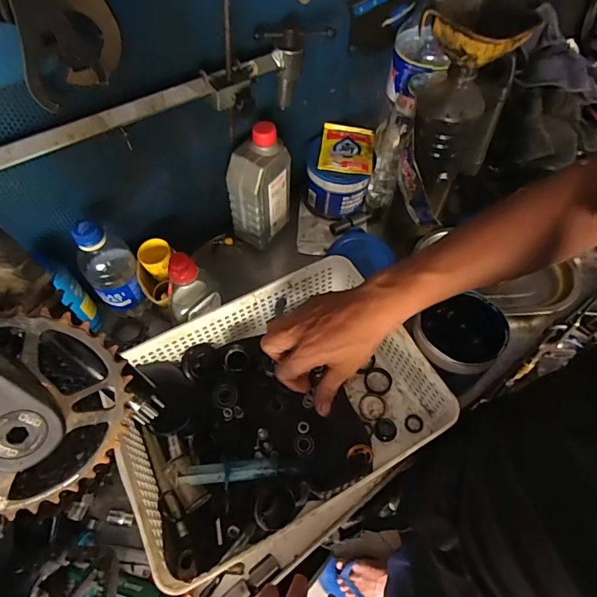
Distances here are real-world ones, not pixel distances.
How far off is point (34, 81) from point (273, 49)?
25.8 centimetres

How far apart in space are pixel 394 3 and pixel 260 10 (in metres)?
0.184

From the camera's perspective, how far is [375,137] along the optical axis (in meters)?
0.654

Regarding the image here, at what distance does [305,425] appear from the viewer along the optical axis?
0.502m

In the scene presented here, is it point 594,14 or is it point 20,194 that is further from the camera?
point 594,14

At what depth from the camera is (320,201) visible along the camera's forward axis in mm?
657

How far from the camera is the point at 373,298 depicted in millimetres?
422

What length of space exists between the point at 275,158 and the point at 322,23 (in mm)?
165

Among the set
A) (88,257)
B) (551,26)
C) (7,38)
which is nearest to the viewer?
(7,38)

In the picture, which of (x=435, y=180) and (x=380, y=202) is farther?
(x=380, y=202)

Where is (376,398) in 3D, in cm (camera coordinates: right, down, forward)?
(9.7, 12.4, 52.1)

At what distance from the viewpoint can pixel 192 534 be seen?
0.431 m

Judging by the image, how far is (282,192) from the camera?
596 mm

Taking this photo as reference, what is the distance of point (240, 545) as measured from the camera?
43.4cm

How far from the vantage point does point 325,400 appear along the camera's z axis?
1.500ft

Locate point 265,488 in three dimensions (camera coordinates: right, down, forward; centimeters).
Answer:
(-3.6, 20.6, 45.7)

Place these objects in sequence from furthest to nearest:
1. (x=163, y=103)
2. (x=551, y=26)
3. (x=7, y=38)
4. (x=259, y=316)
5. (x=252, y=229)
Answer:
(x=551, y=26)
(x=252, y=229)
(x=259, y=316)
(x=163, y=103)
(x=7, y=38)

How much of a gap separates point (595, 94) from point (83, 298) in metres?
0.819

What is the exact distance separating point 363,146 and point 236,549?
1.817ft

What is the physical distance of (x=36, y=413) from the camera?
242mm

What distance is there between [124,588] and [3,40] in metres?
0.489

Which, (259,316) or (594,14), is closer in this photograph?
(259,316)

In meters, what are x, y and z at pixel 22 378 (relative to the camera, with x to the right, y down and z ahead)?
(-0.156, 0.045, 0.235)
